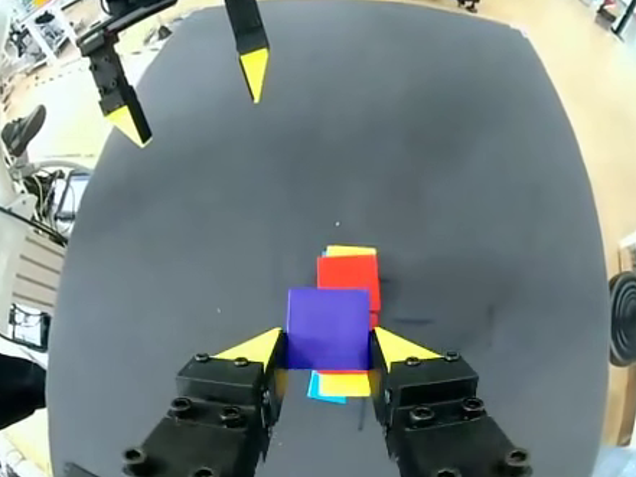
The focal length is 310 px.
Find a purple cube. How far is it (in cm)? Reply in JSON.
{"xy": [339, 340], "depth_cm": 9.9}
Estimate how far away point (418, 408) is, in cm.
6.6
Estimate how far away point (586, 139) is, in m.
1.274
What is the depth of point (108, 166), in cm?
32.2
